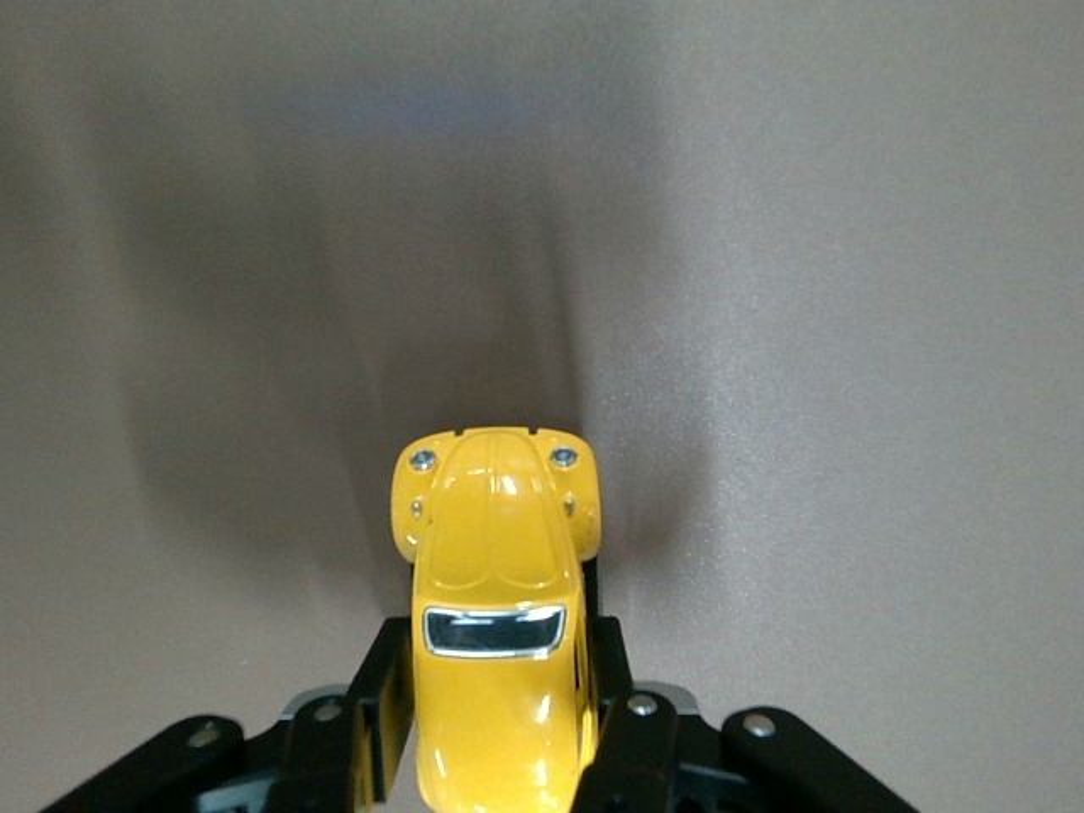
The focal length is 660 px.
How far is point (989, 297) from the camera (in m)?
0.147
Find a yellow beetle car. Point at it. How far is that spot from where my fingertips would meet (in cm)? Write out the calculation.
Where the fingertips would meet: at (502, 647), depth ≈ 16.4 cm
Yellow beetle car: at (495, 507), depth ≈ 13.4 cm
Ahead = object depth - fingertip depth = 13.4 - 16.4 = -3.0 cm
Right of the fingertips ≈ 0.0 cm
Down from the fingertips ≈ -4.0 cm
Straight-line distance = √(ahead² + right² + down²) = √((-3.0)² + 0.0² + (-4.0)²) = 5.0 cm
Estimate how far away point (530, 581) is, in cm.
13.1
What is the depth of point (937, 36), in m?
0.137
